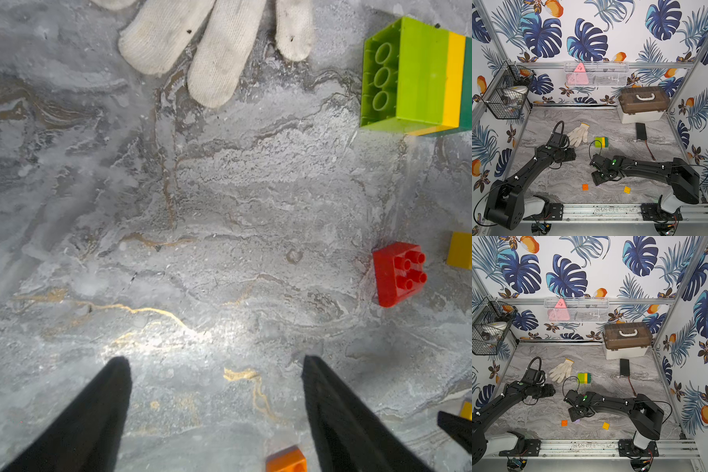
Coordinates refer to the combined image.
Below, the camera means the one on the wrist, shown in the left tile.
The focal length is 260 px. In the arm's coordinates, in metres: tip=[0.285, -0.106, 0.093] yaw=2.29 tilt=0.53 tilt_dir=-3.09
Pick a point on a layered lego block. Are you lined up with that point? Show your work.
Layered lego block: pixel (427, 77)
Where the gripper would land: (175, 298)
Gap right in the picture ≈ 0.181 m
Gap up in the picture ≈ 0.145 m
Picture right, in the arm's axes = (cos(yaw), sin(yaw)) = (cos(2.29), sin(2.29)) = (-0.659, 0.752)
Picture up, in the arm's axes = (-sin(yaw), cos(yaw)) = (-0.752, -0.659)
Move = gap right × picture right + gap up × picture up = 0.181 × (-0.659, 0.752) + 0.145 × (-0.752, -0.659) = (-0.228, 0.041) m
Goal = tip + move = (0.285, -0.106) + (-0.228, 0.041) = (0.057, -0.065) m
Distance to move = √((-0.228)² + 0.041²) = 0.232 m
Lined up (within 0.02 m)? 0.232 ≥ 0.02, so no
